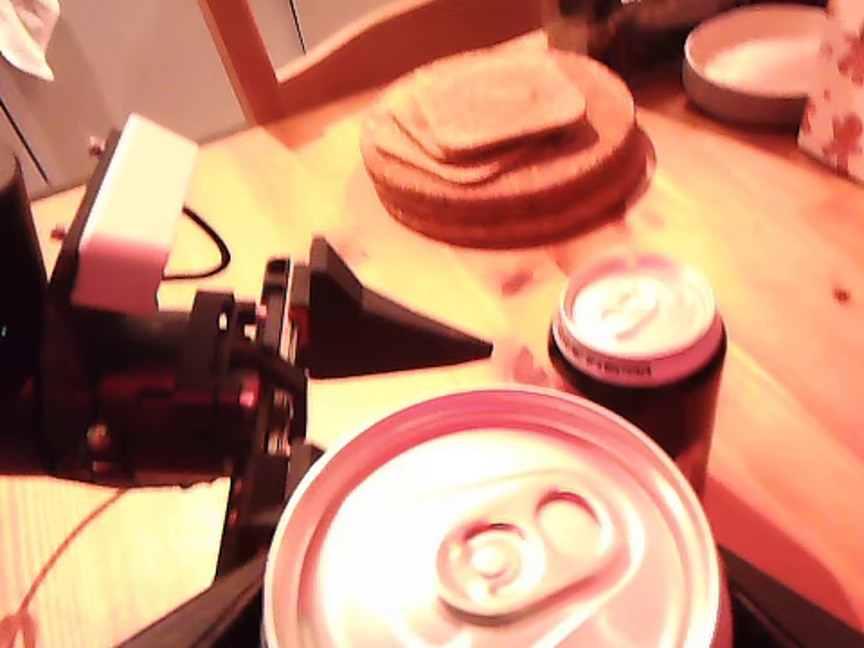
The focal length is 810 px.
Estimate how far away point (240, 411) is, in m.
0.27
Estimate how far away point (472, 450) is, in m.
0.11
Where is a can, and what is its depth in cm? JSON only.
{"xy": [497, 612], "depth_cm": 9.0}
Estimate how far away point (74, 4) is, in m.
1.53
